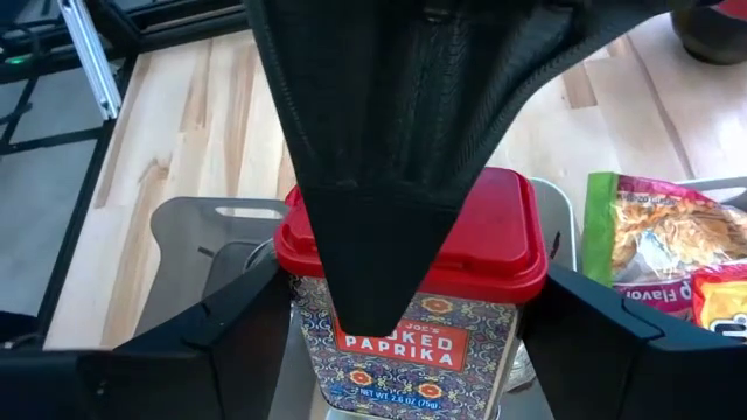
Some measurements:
**In gripper-forward terms, how far away is the snack bag located at (665, 238) from the tips in mm?**
Approximately 94 mm.

**Looking at the gripper, is the snack bag located at (665, 238) off to its left or its right?**
Hmm, right.

